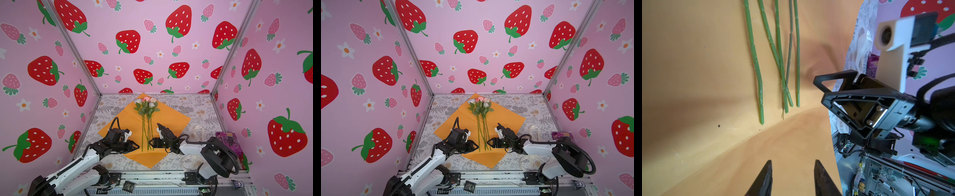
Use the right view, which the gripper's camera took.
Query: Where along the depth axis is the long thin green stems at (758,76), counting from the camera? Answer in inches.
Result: 5.9 inches
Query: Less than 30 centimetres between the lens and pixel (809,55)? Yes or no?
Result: Yes
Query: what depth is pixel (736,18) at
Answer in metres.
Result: 0.123 metres
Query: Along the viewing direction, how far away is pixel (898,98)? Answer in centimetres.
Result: 12.4 centimetres
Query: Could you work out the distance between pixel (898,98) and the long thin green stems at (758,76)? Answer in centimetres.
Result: 17.2 centimetres
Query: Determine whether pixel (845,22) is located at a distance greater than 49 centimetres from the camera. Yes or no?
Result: No
